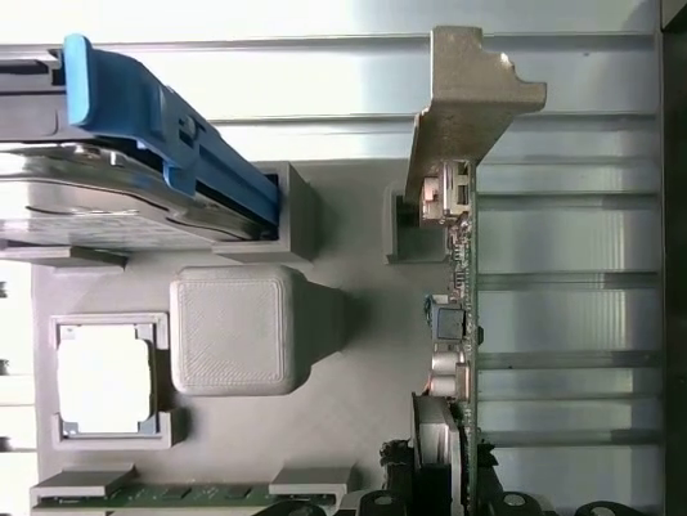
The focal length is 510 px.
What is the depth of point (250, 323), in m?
0.109
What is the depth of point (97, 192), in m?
0.121
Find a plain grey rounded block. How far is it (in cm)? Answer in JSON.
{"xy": [252, 327], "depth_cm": 10.9}
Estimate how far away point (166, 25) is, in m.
0.255
